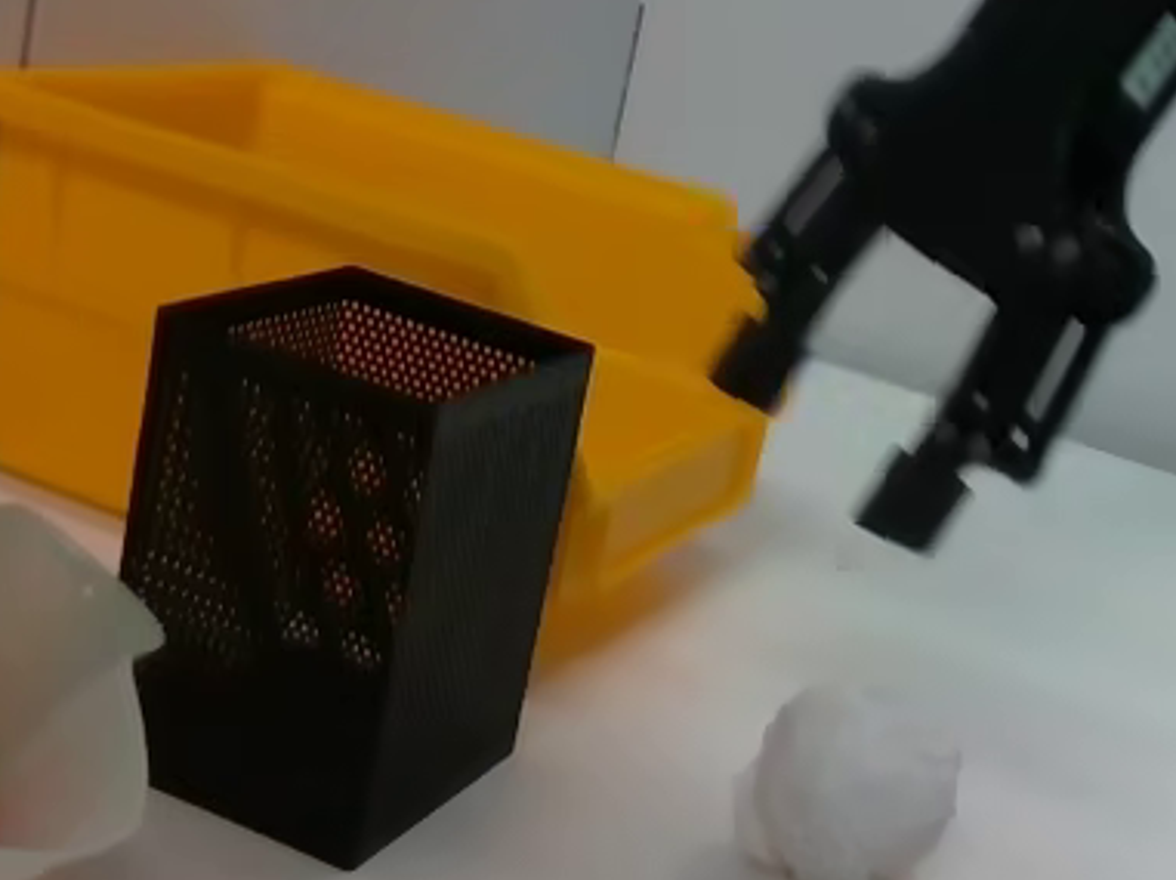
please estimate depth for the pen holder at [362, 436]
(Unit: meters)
The camera is 0.393 meters from the pen holder at [362, 436].
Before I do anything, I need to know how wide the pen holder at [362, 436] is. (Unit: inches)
Close to 3.8 inches.
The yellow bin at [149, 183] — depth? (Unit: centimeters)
Its depth is about 53.4 centimeters.
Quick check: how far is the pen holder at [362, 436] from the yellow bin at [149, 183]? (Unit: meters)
Approximately 0.181 meters.
